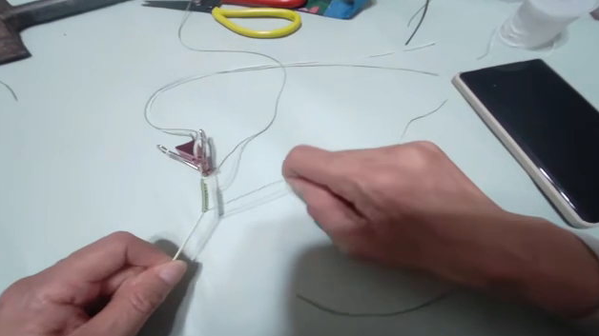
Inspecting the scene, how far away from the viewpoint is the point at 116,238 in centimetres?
14.1

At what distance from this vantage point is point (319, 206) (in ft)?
0.516

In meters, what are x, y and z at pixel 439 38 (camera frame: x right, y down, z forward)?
(0.124, -0.153, 0.280)

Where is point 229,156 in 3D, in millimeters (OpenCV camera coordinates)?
(-53, -11, 219)

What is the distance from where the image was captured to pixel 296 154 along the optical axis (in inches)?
5.84

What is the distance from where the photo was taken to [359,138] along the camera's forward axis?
0.229 metres

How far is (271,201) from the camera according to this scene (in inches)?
8.04

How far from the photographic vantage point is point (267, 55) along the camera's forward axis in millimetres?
264

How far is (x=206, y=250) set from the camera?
189mm

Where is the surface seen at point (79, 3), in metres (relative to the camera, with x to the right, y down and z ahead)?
(-0.216, -0.214, 0.276)

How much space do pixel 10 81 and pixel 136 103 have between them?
0.414ft

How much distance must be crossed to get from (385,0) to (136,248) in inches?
13.88

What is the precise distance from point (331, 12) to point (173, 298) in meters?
0.341

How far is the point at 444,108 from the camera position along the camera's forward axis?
0.806ft

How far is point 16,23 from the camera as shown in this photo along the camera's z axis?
0.857 ft
